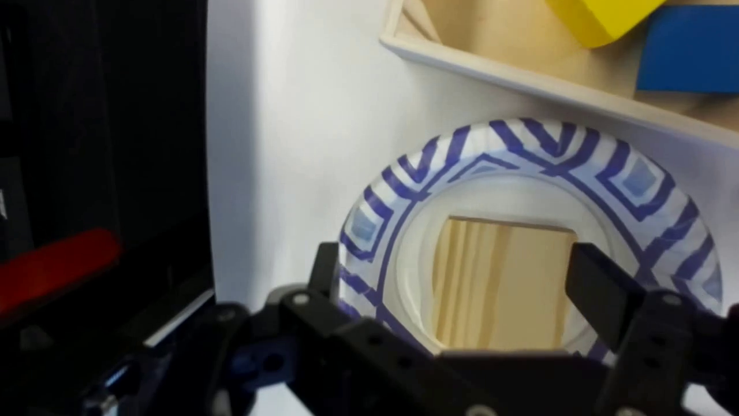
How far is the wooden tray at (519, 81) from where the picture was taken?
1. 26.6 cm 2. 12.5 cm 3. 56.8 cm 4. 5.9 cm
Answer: 2.
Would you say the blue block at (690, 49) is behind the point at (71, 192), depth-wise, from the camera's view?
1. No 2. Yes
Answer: 1.
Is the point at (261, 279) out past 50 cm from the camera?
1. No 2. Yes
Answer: 1.
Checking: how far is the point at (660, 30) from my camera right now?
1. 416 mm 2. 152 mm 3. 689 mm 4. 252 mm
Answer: 2.
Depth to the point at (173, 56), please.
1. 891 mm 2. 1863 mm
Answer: 1.
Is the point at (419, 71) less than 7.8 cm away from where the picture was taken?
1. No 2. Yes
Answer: 1.
